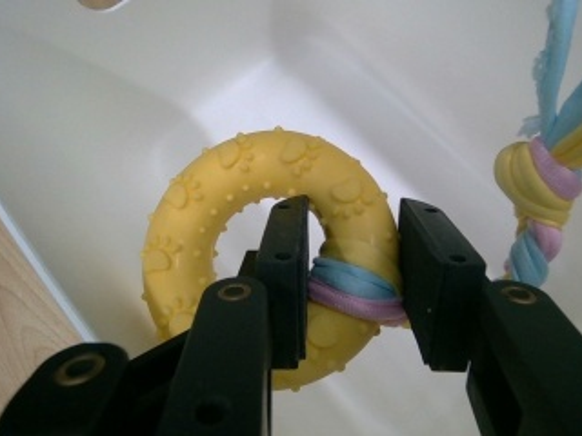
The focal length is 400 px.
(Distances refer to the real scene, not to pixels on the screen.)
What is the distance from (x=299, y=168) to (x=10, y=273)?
22.4 centimetres

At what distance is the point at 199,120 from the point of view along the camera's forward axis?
0.255m

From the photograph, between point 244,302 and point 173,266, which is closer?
point 244,302

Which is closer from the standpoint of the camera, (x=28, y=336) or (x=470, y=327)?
(x=470, y=327)

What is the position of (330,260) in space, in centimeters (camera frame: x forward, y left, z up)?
(9.5, -1.0, -1.0)

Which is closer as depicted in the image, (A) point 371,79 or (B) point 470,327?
(B) point 470,327

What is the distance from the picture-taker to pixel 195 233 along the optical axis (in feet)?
0.335

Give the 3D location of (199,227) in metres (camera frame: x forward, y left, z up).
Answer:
(0.102, 0.023, -0.003)

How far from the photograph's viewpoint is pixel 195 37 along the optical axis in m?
0.220

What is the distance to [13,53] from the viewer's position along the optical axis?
158 millimetres

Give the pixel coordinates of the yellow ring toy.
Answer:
(182, 247)

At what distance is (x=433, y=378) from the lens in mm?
209

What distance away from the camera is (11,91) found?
0.494 ft

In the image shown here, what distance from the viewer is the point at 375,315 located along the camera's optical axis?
90mm

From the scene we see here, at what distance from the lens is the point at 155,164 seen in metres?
0.246

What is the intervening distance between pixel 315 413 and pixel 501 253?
5.43 inches

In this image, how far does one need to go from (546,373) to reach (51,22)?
0.663 feet

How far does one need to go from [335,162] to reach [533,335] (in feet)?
0.199
